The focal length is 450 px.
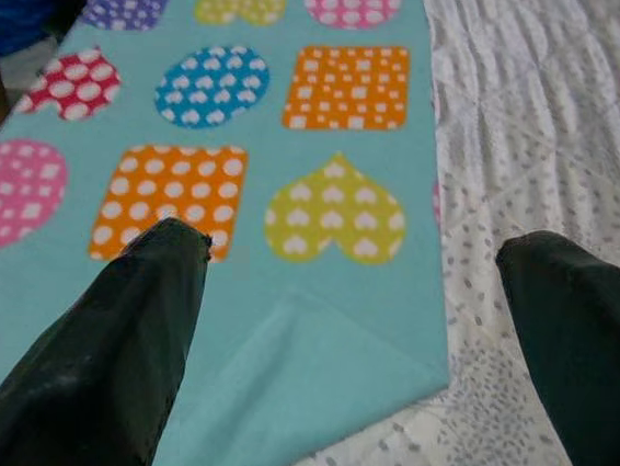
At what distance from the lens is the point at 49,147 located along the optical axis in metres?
0.480

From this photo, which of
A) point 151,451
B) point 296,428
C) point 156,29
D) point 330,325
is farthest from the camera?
point 156,29

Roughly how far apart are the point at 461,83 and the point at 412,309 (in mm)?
280

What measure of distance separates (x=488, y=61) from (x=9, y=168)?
534 mm

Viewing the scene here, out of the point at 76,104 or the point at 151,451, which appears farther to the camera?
the point at 76,104

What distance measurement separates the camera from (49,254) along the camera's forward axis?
1.341 feet

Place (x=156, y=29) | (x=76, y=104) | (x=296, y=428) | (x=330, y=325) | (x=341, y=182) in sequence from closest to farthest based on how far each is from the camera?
(x=296, y=428), (x=330, y=325), (x=341, y=182), (x=76, y=104), (x=156, y=29)

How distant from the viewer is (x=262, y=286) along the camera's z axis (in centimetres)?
37.5

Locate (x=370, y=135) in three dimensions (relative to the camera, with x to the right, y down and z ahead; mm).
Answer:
(63, -100, 458)

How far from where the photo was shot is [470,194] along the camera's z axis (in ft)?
1.357

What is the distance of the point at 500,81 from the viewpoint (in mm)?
489

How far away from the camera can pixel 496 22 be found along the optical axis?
0.543 metres

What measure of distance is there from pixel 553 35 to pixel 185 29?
18.00 inches

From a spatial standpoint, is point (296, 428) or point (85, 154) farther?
point (85, 154)

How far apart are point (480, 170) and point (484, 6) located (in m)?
0.274

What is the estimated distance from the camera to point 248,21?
575 millimetres

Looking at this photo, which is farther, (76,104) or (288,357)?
(76,104)

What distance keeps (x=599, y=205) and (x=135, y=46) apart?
553mm

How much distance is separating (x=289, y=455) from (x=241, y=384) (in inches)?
2.36

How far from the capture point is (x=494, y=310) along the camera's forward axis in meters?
0.351

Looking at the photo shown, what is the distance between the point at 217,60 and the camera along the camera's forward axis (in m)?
0.537

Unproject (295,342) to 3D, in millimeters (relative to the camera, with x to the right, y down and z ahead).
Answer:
(-11, 84, 345)

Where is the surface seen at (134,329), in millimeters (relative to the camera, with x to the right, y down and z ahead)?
(-25, 14, 64)
